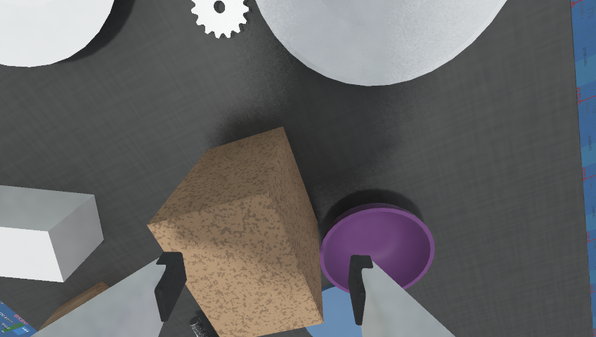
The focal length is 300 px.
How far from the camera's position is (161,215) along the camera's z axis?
0.142 metres

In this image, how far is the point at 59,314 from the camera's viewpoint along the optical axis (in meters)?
0.277

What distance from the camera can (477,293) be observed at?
27.7 centimetres

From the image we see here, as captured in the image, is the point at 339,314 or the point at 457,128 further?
the point at 339,314

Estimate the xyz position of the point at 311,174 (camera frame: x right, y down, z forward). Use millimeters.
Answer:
(10, 5, 229)

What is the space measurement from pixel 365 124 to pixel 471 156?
83mm

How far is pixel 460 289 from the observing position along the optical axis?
0.903ft

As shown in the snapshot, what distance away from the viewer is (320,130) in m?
0.213

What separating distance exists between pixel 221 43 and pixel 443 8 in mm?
133

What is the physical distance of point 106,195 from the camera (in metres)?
0.241

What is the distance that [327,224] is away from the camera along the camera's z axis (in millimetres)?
248

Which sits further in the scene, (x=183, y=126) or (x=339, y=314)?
(x=339, y=314)

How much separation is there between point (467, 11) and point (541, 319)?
0.980 ft

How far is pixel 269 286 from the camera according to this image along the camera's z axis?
0.151 meters

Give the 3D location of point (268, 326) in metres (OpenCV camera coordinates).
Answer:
(-0.016, 0.086, 0.163)

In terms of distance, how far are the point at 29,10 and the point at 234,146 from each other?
144 mm

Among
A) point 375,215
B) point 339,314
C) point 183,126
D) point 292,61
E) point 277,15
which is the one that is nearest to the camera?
point 277,15

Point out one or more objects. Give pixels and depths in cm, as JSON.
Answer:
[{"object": "box", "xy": [247, 238], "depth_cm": 13.8}, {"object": "bowl", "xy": [379, 241], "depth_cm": 24.9}, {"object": "gear", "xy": [223, 19], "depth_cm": 17.6}]
